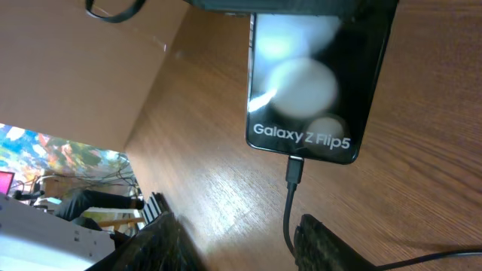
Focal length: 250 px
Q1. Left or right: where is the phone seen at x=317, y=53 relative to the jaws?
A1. right

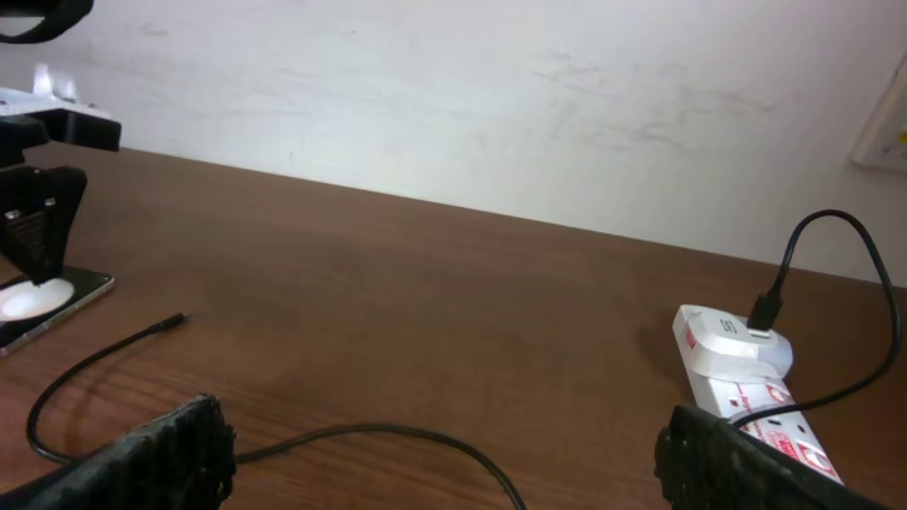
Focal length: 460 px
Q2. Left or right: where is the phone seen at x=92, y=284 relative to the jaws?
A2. left

